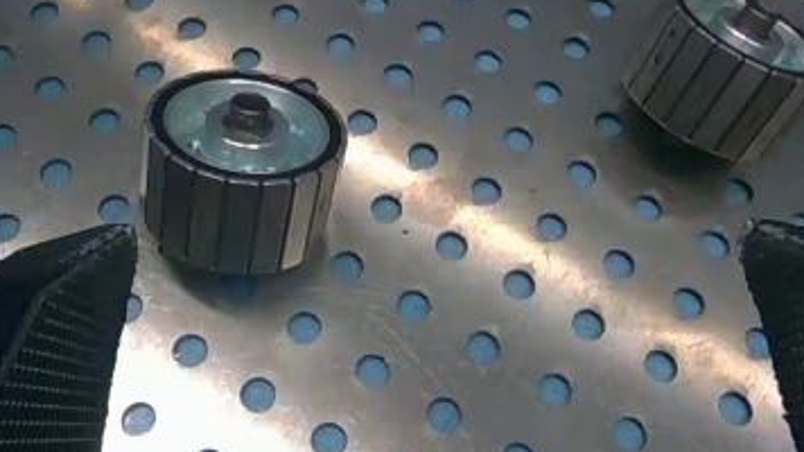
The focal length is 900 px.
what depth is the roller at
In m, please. 0.161 metres
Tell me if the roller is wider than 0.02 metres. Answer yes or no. yes
